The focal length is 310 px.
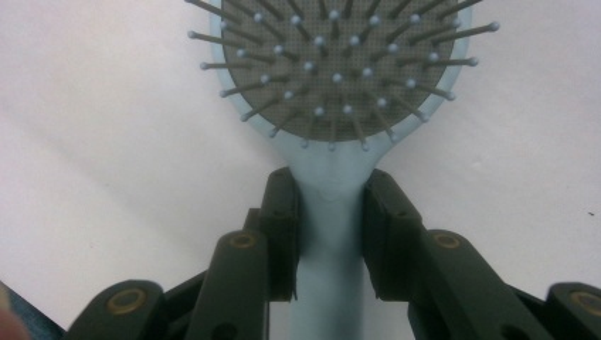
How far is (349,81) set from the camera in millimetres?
77

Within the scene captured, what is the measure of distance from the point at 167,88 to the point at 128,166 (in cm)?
3.8

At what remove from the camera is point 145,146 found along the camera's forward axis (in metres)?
0.13

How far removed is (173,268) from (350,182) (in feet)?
0.31

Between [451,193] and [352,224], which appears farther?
[451,193]

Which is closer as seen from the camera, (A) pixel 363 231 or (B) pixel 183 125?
(A) pixel 363 231

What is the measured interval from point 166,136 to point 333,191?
82 millimetres

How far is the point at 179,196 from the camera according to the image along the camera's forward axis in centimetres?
13.3

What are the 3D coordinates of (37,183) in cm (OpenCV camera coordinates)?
(-11.7, 0.6, 13.7)

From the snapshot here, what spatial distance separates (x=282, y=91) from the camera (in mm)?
80

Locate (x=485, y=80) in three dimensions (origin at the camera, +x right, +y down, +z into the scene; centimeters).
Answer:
(7.2, -3.5, 11.8)

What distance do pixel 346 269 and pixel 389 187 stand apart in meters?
0.03

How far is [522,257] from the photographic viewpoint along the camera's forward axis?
0.402 feet

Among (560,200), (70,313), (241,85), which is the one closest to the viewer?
(241,85)

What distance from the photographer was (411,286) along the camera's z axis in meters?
0.07

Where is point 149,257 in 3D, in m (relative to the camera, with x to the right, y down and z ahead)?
(-0.067, 0.039, 0.137)

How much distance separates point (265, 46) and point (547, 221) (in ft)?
0.41

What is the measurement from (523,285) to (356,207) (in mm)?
89

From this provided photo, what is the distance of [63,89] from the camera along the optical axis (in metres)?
0.13

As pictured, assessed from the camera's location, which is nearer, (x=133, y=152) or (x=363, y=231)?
(x=363, y=231)

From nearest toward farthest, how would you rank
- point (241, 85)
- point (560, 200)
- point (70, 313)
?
point (241, 85)
point (560, 200)
point (70, 313)

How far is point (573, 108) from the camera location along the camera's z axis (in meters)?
0.12

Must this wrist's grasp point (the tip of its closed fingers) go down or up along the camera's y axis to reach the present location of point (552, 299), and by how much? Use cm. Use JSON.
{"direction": "down", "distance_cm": 1.7}

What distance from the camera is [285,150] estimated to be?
86 millimetres

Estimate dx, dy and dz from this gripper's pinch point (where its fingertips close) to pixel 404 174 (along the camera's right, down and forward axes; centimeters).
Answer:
(3.3, -0.5, 1.1)

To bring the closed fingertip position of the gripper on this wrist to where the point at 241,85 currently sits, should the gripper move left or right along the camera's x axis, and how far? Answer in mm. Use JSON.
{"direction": "left", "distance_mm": 24}

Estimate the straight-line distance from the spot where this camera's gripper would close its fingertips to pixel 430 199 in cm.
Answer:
4.5
